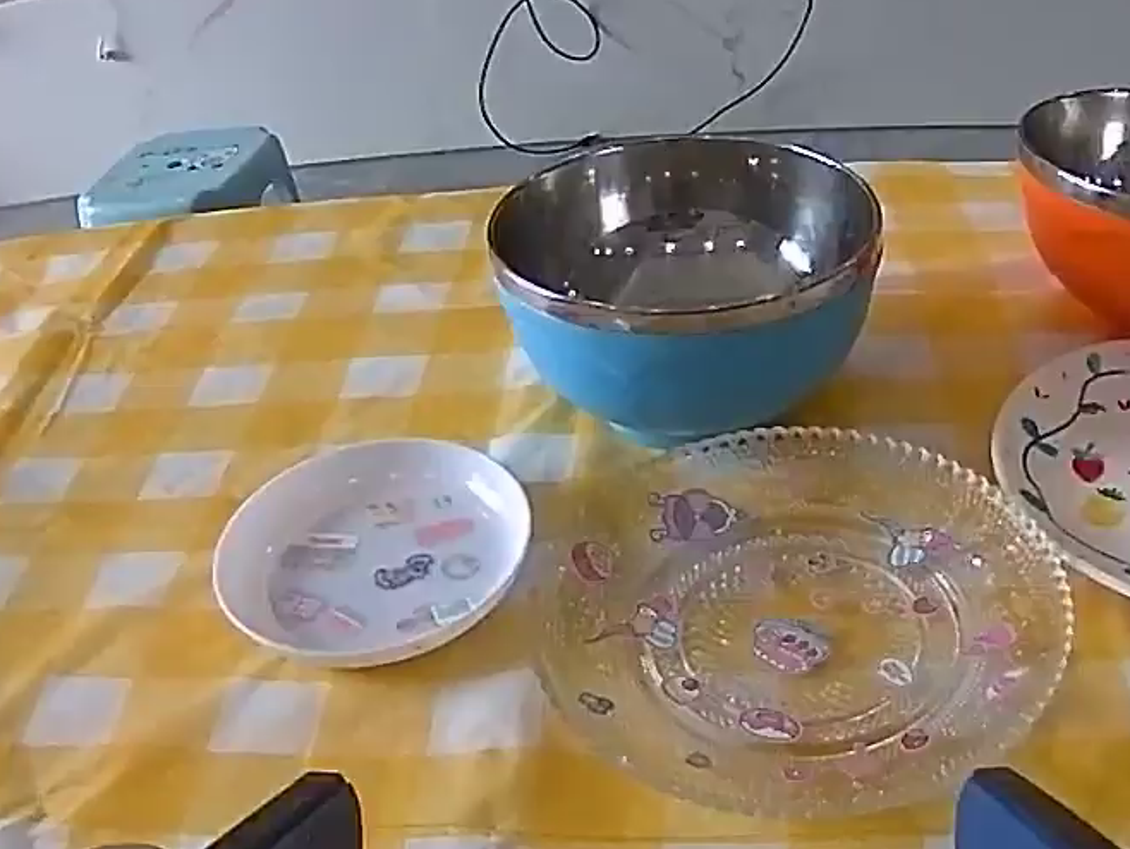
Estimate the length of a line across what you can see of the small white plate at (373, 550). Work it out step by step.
Real size ≈ 9.7 cm
Opposite edges: (211, 576), (531, 531)
Size in the image = √((531 − 211)² + (576 − 531)²) = 323 px
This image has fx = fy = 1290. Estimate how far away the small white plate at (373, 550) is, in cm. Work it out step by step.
Distance from the camera = focal length × real size ÷ size in the image = 1290 × 9.7 ÷ 323 = 38.7 cm
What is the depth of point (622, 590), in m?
0.369
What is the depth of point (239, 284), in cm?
53.7
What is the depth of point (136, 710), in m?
0.342
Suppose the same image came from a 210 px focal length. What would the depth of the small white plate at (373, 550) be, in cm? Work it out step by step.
Distance from the camera = focal length × real size ÷ size in the image = 210 × 9.7 ÷ 323 = 6.3 cm
